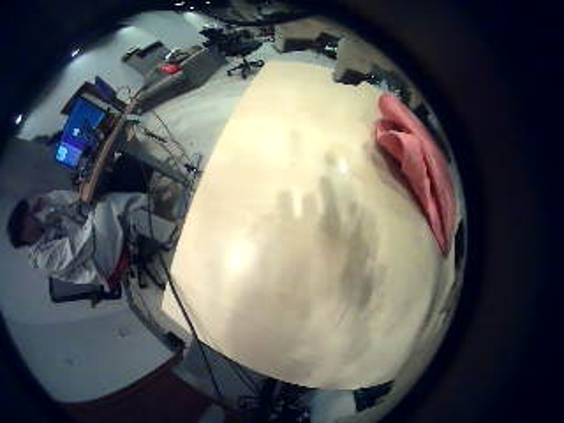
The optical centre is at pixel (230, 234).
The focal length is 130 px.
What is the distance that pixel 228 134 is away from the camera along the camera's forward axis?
205 mm

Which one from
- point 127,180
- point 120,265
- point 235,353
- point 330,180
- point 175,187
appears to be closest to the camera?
point 330,180

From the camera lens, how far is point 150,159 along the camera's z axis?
748 mm

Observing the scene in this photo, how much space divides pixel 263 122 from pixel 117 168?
5.798 ft

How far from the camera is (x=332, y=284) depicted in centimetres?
12.9

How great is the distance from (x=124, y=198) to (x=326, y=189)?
0.956m

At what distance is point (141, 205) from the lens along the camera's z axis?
0.779 m

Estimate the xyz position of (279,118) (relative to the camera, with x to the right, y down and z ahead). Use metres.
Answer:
(0.083, -0.198, 0.171)

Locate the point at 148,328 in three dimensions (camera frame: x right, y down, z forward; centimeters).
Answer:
(-93.1, 107.7, 113.9)

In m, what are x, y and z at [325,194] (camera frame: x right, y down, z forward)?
(0.120, -0.051, 0.142)

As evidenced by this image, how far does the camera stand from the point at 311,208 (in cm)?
14.8

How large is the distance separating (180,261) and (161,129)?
251.8 centimetres

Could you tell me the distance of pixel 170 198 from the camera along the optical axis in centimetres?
111.0

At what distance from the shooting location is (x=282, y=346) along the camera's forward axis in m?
0.140

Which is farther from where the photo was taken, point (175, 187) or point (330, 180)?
point (175, 187)

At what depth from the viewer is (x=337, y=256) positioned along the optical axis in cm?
13.1

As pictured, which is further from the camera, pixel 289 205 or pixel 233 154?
pixel 233 154

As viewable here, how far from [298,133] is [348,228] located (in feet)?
0.518

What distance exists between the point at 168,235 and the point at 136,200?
0.413m

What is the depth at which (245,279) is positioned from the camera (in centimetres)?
17.1

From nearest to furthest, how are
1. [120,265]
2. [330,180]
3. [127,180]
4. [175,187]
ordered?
[330,180] < [120,265] < [175,187] < [127,180]

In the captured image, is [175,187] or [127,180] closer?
[175,187]

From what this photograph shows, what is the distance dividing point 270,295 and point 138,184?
6.093 feet
